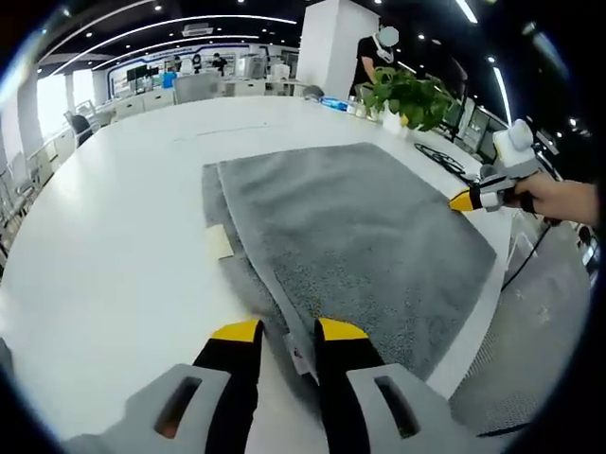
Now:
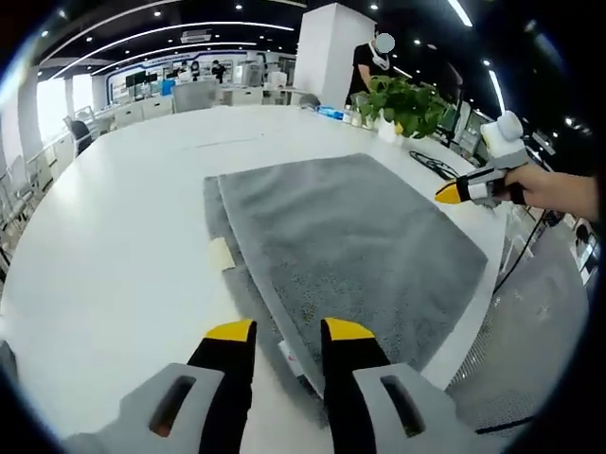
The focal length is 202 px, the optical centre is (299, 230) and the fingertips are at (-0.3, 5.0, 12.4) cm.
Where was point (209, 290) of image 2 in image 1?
[207, 280]
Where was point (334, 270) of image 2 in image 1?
[341, 262]
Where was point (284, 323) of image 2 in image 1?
[290, 317]
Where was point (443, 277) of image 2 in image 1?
[454, 272]
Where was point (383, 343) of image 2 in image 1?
[397, 340]
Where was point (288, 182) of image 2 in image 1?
[291, 169]
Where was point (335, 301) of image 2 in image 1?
[343, 295]
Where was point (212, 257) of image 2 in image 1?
[209, 245]
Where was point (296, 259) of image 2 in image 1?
[300, 248]
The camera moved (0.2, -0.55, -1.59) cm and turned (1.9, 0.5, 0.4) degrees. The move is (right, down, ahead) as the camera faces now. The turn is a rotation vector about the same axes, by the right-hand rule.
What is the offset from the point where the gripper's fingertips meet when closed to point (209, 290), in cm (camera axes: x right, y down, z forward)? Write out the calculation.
In image 1: (207, 280)
Lens distortion: small
With the camera's turn undone = (207, 280) rotated by (-1.9, -0.5, -0.4) degrees = (204, 288)
Parallax in x = 204 - 209 = -5 px, too small to triangulate
Estimated depth ≈ 15.8 cm
Right of the camera ≈ -7.8 cm
Down from the camera ≈ 5.2 cm
Offset = (right, down, depth) - fingertips = (-7.8, 5.2, 15.8) - (-0.3, 5.0, 12.4) = (-7.5, 0.2, 3.4) cm
Would closing now pinch that exact spot? no
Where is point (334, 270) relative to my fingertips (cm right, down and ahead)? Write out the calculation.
In image 1: (341, 262)
Lens distortion: small
With the camera's turn undone = (341, 262) rotated by (-1.9, -0.5, -0.4) degrees = (340, 269)
Parallax in x = 340 - 334 = 6 px, too small to triangulate
Estimated depth ≈ 19.0 cm
Right of the camera ≈ 3.4 cm
Down from the camera ≈ 3.9 cm
Offset = (right, down, depth) - fingertips = (3.4, 3.9, 19.0) - (-0.3, 5.0, 12.4) = (3.7, -1.1, 6.6) cm
Would closing now pinch that exact spot? no
